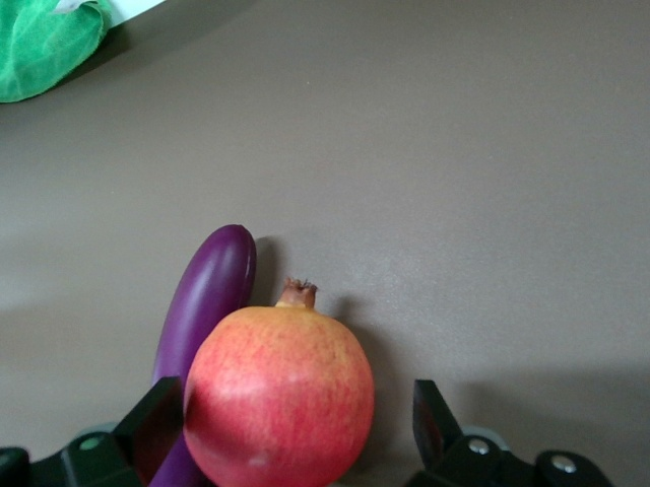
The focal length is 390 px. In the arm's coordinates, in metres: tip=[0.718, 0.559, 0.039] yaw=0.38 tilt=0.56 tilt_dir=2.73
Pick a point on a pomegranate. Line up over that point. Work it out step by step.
Pomegranate: pixel (278, 396)
Spot straight below the gripper: (301, 387)
Error right in the image ≈ 0.006 m (as if seen from straight overhead; perspective puts the point's pixel left of the landing spot)
Error up in the image ≈ 0.000 m
Image right, in the arm's axes = (cos(yaw), sin(yaw)) = (cos(0.38), sin(0.38)) = (0.929, 0.371)
Image up, in the arm's axes = (-sin(yaw), cos(yaw)) = (-0.371, 0.929)
Move = error right × image right + error up × image up = 0.006 × (0.929, 0.371) + 0.000 × (-0.371, 0.929) = (0.006, 0.002) m
New position = tip + move = (0.718, 0.559) + (0.006, 0.002) = (0.724, 0.561) m
Length of the move = √(0.006² + 0.002²) = 0.006 m
Lined up to begin with (within 0.02 m)? 0.006 < 0.02, so yes
